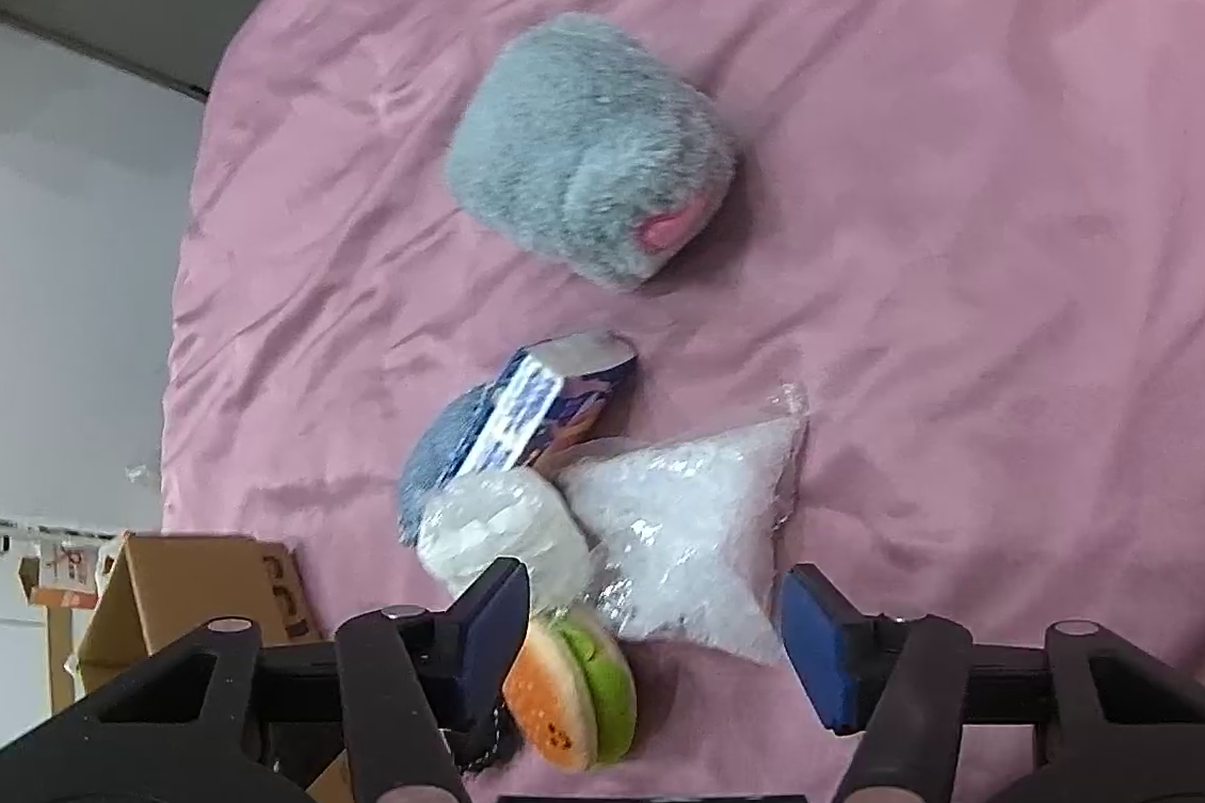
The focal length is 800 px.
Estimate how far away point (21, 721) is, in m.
1.718
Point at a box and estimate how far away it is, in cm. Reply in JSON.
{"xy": [204, 599], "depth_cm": 31.9}
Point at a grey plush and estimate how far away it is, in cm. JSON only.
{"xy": [593, 162], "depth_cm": 20.2}
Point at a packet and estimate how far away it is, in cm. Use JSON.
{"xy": [550, 402], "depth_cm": 21.6}
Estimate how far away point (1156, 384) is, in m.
0.163
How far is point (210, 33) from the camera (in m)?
1.238
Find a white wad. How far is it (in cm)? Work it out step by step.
Pixel: (502, 530)
Opposite edges: (420, 522), (588, 543)
Span in pixels = √((588 - 420)² + (543 - 522)²) = 169 px
Real span ≈ 4.7 cm
Distance = focal length · real span / span in pixels = 800 · 4.7 / 169 = 22.2 cm
